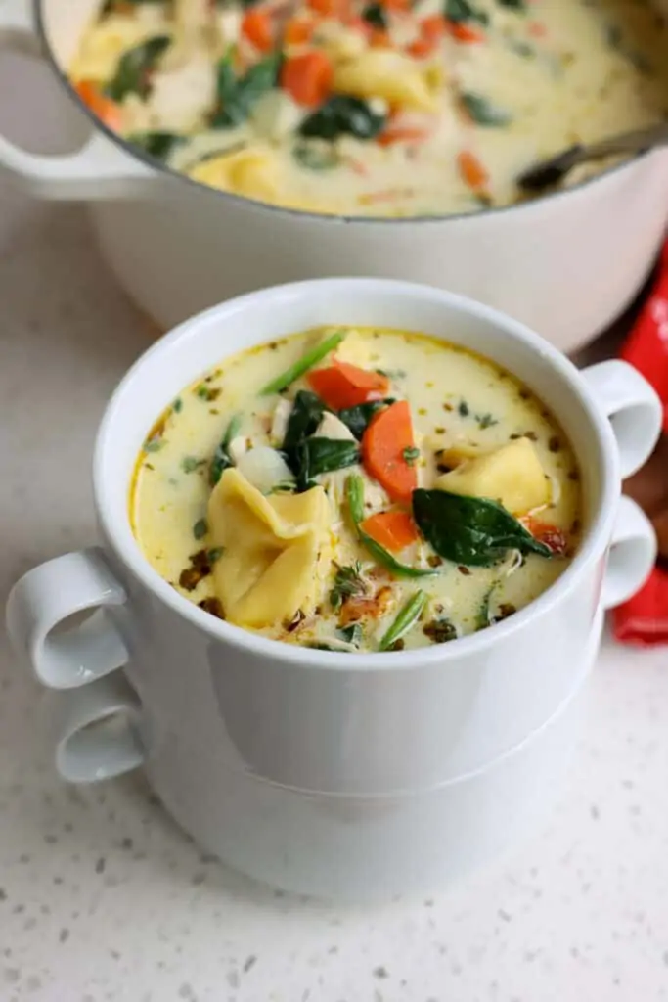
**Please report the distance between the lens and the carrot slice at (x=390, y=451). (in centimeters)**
46.6 cm

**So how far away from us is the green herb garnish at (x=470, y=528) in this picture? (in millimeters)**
446 mm

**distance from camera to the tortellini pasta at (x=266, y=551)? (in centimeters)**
44.5 cm

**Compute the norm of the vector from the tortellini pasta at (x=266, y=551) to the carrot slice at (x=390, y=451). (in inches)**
1.6 in

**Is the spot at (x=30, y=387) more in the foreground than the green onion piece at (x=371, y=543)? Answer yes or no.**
no

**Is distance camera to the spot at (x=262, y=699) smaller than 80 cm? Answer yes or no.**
yes

